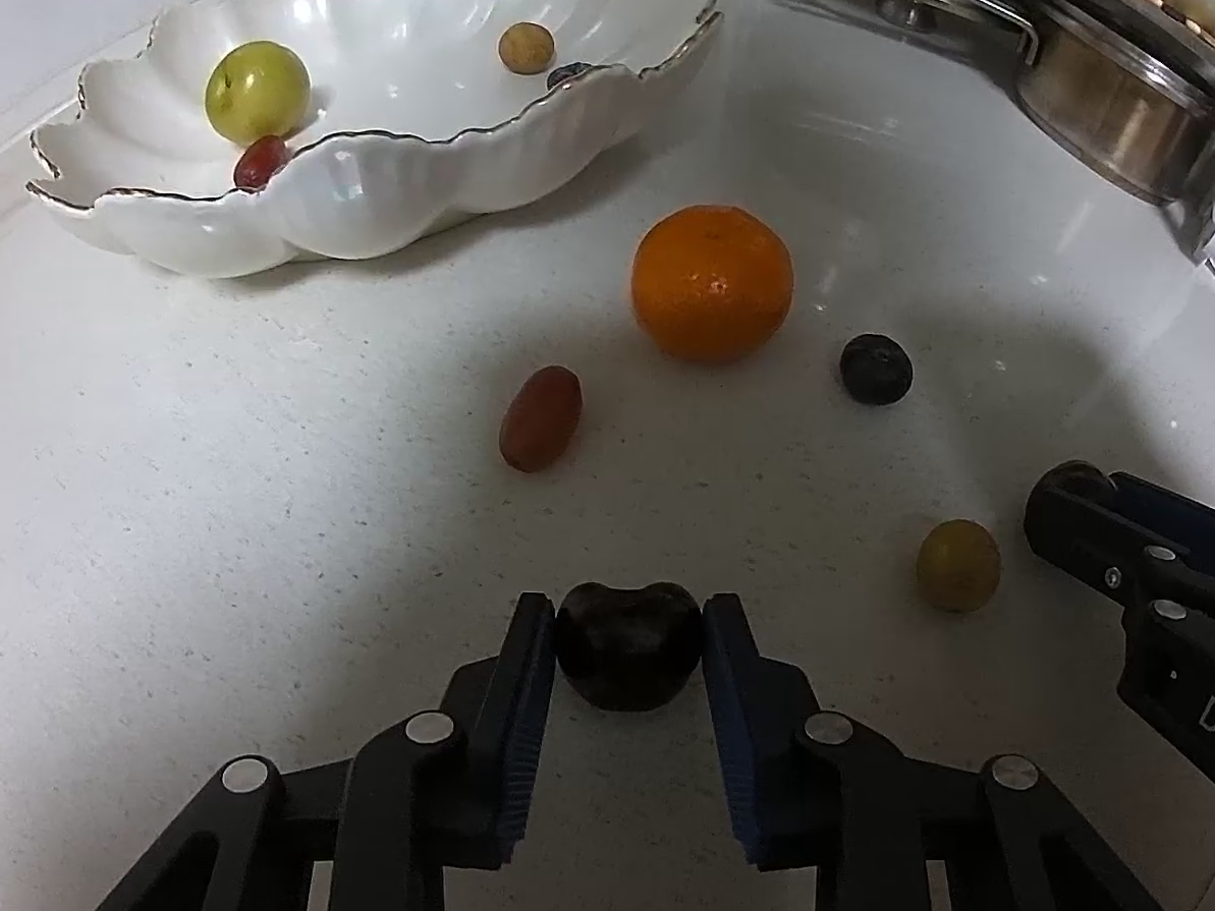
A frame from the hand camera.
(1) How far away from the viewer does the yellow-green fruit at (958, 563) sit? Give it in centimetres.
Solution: Roughly 13.2 centimetres from the viewpoint.
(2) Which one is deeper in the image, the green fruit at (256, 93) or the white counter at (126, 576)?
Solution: The green fruit is further away.
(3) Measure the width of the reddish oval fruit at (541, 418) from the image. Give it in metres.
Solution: Just about 0.017 metres.
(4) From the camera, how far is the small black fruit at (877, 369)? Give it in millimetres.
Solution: Looks like 167 millimetres.
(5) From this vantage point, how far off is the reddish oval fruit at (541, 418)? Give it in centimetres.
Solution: 15.1 centimetres or so.
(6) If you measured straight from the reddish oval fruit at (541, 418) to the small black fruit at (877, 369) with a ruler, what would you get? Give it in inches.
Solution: That's roughly 3.7 inches.
